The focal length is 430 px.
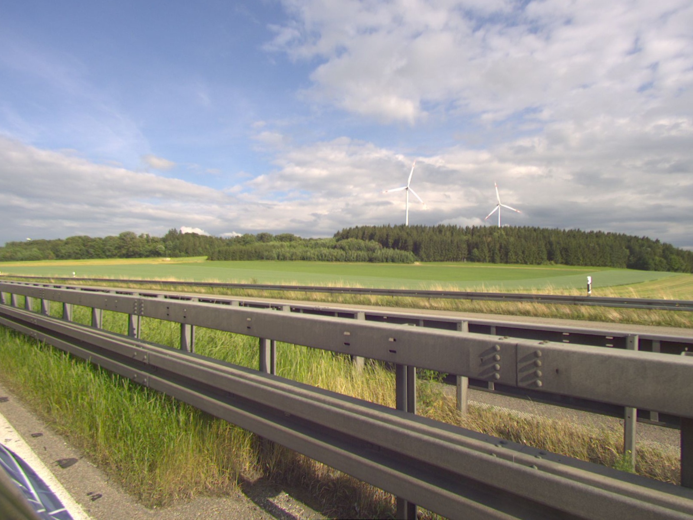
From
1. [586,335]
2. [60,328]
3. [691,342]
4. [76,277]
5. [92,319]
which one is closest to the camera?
[60,328]

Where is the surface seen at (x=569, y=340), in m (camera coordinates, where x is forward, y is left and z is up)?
(9.46, -5.00, -1.74)

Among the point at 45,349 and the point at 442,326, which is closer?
the point at 45,349

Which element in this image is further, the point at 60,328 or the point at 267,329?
the point at 267,329

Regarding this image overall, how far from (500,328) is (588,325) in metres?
2.80

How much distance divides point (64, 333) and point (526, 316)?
13.6 meters

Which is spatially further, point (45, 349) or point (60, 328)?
point (45, 349)

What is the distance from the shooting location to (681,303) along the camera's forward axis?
12229 mm

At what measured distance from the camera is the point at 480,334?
34.6 feet

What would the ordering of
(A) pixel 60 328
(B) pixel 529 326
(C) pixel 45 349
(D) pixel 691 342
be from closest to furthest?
1. (A) pixel 60 328
2. (C) pixel 45 349
3. (D) pixel 691 342
4. (B) pixel 529 326

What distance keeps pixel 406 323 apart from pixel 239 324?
512cm

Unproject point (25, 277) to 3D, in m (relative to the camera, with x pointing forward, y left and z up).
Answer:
(69.06, 49.47, -2.54)

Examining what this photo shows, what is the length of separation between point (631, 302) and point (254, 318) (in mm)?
12419

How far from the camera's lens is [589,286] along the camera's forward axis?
549 inches

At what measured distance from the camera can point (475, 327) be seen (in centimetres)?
1190

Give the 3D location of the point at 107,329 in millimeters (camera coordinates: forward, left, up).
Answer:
(6266, 3371, -946)

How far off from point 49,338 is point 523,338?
9.08 metres

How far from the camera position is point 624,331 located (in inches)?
421

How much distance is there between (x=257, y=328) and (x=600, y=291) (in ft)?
37.2

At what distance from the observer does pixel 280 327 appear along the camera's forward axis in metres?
12.3

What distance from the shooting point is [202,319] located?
1486cm

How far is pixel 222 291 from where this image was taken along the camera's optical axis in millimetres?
29125

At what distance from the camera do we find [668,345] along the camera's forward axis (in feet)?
28.7
